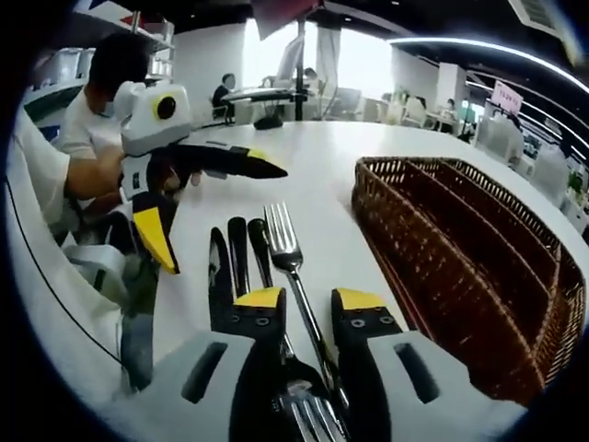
distance pixel (401, 63) and pixel (172, 342)
A. 1.60 m
B. 4.20 m
C. 2.59 m
=> B
Let me know whether pixel (202, 78) is farther from the camera than 4 m.
A. Yes
B. No
=> B
Find the distance between pixel (401, 63) and the camera.
A. 2.60 m
B. 0.55 m
C. 1.20 m
=> A
Answer this for the image: pixel (255, 42) closer to the camera than pixel (172, 342)?
A. Yes
B. No
=> B
Looking at this photo, would you say pixel (459, 117) is nearer to the camera than pixel (196, 55)?
A. No
B. Yes
=> B
At what distance from the camera does pixel (192, 72) appear?
A. 3.82 m
B. 10.53 m
C. 6.34 m
D. 2.30 m
=> D
Say how far pixel (459, 117) is from pixel (196, 55).
A. 1.10 m
B. 4.11 m
C. 2.12 m
=> B
Find the distance between pixel (202, 78) and pixel (192, 72).
A. 0.25 m
B. 0.15 m
=> A
